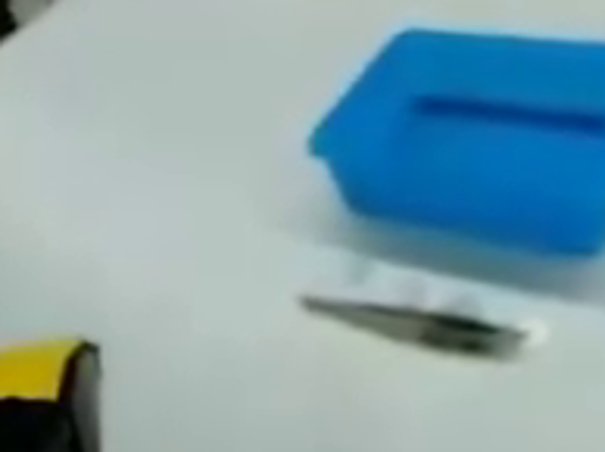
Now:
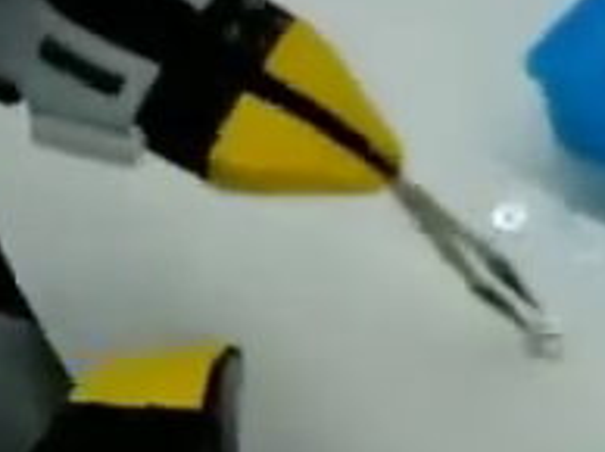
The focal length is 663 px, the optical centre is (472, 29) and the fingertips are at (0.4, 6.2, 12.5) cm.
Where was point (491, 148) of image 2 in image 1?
[286, 221]
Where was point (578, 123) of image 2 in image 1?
[362, 188]
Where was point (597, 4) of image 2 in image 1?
[365, 90]
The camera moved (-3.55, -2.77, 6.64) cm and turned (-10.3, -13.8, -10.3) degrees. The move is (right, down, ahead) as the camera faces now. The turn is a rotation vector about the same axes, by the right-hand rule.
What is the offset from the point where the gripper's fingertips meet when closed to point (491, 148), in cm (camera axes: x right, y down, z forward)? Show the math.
Match in image 1: (286, 221)
Lens distortion: too large to triangulate
Depth ≈ 33.6 cm
Right of the camera = (x − centre x) × depth ÷ focal length = (491 − 472) × 33.6 ÷ 663 = 1.0 cm
Down from the camera = (y − centre y) × depth ÷ focal length = (148 − 29) × 33.6 ÷ 663 = 6.0 cm
Offset = (right, down, depth) − fingertips = (1.0, 6.0, 33.6) − (0.4, 6.2, 12.5) = (0.6, -0.2, 21.1) cm
Between the fingers? no
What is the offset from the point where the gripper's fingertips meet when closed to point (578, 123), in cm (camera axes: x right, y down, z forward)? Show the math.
Match in image 1: (362, 188)
Lens distortion: too large to triangulate
Depth ≈ 30.4 cm
Right of the camera = (x − centre x) × depth ÷ focal length = (578 − 472) × 30.4 ÷ 663 = 4.9 cm
Down from the camera = (y − centre y) × depth ÷ focal length = (123 − 29) × 30.4 ÷ 663 = 4.3 cm
Offset = (right, down, depth) − fingertips = (4.9, 4.3, 30.4) − (0.4, 6.2, 12.5) = (4.5, -1.9, 17.9) cm
Between the fingers? no
